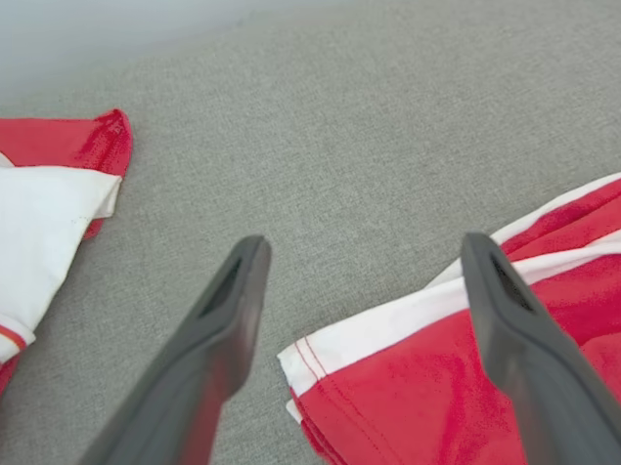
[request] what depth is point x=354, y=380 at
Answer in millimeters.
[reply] 218
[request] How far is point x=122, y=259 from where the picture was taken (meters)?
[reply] 0.269
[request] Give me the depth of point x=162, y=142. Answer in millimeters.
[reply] 304
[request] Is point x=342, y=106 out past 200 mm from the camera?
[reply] Yes.
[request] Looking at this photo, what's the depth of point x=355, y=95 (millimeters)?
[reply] 315
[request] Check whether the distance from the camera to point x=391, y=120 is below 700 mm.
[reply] Yes.
